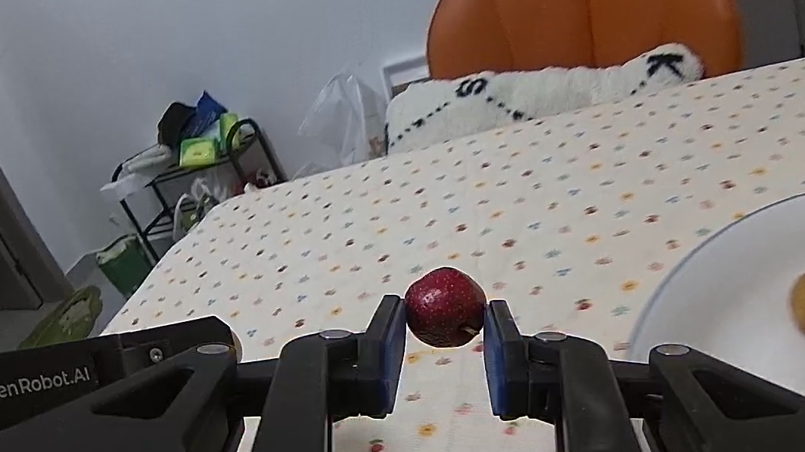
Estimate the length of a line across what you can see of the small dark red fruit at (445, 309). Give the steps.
True span ≈ 2.1 cm
Edge pixels: (445, 267), (445, 348)
Span in pixels = 348 − 267 = 81 px
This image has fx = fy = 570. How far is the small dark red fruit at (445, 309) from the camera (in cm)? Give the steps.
Distance from the camera = focal length × true span / span in pixels = 570 × 2.1 / 81 = 14.8 cm
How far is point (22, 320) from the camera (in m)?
2.234
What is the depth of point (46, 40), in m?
1.875
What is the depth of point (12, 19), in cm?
184.1
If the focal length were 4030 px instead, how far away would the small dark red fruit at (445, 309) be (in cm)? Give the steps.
Distance from the camera = focal length × true span / span in pixels = 4030 × 2.1 / 81 = 104.5 cm
